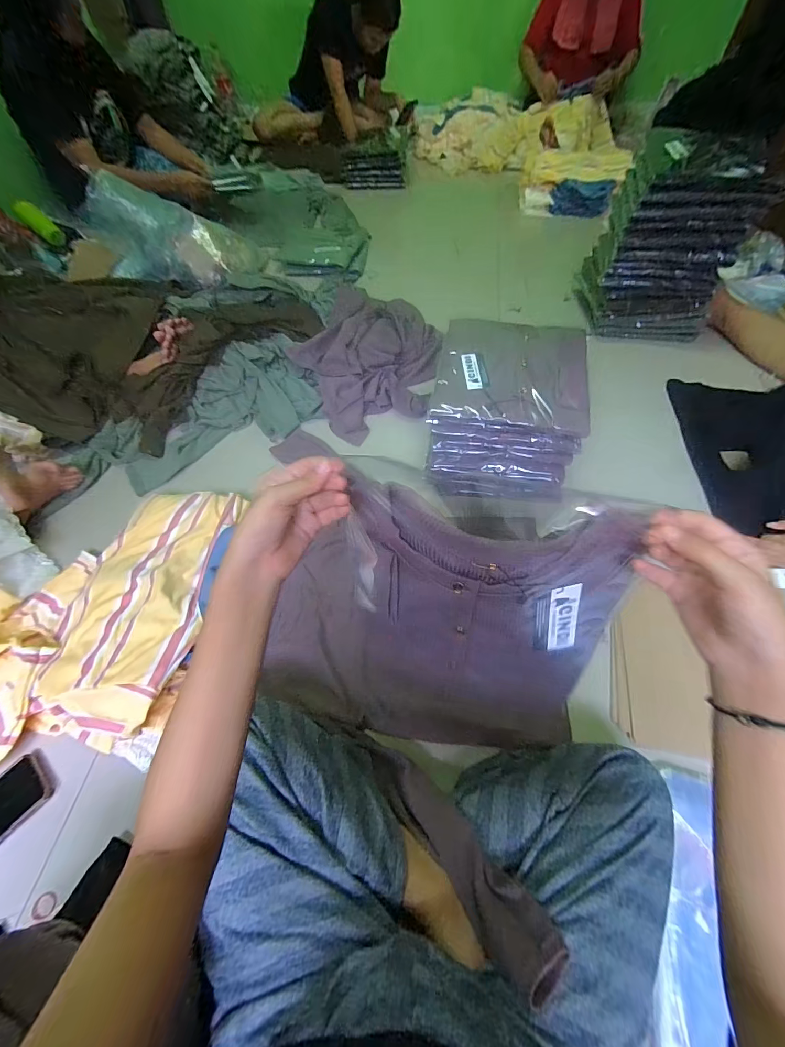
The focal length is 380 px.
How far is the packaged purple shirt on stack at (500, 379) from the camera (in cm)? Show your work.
Edge pixels: (435, 379), (588, 380)
Actual span ~ 28.1 cm
Span in the image = sqrt((588 - 435)**2 + (380 - 379)**2) = 153 px
Depth = focal length * actual span / span in the image = 380 * 28.1 / 153 = 69.8 cm
